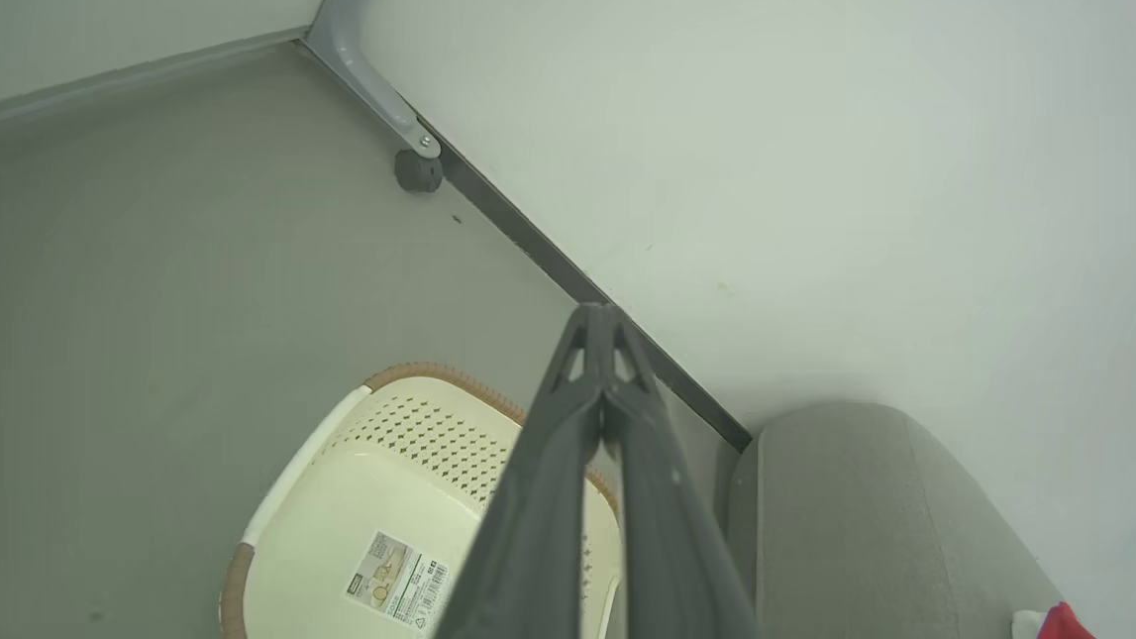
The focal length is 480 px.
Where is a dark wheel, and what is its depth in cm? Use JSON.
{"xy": [418, 171], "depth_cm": 64.8}
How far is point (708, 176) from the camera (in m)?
0.631
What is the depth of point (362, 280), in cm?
57.2
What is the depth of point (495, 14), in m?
0.577
